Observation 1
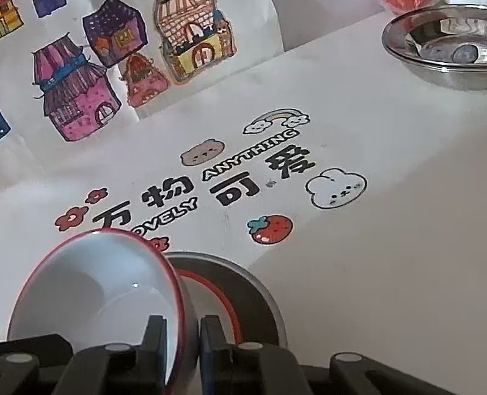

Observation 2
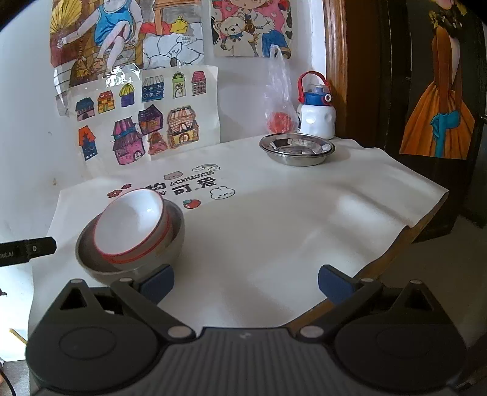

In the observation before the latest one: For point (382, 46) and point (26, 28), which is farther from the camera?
point (382, 46)
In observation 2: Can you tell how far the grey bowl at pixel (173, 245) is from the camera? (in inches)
~7.8 inches
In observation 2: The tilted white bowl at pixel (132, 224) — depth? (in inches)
~8.3 inches
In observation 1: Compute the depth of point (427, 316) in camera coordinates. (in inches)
~8.2 inches
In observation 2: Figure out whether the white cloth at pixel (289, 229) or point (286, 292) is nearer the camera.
point (286, 292)
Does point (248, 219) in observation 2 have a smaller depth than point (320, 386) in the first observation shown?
nope
